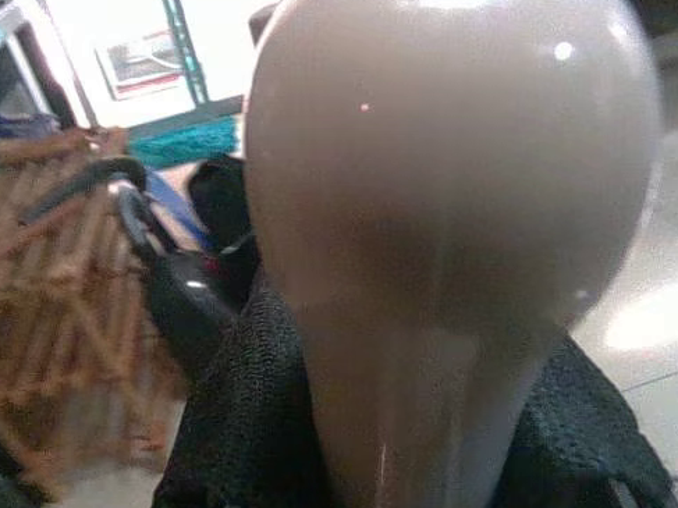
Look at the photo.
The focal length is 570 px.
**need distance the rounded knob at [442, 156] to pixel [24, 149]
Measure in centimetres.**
Roughly 129.6 cm.

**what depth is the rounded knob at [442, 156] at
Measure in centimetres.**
4.4 cm or so.

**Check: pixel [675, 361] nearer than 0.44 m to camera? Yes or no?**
No.

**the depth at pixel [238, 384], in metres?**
It's 0.062 m away.

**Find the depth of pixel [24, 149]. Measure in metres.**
The depth is 1.144 m.

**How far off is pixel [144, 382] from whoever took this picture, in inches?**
Roughly 43.7 in.

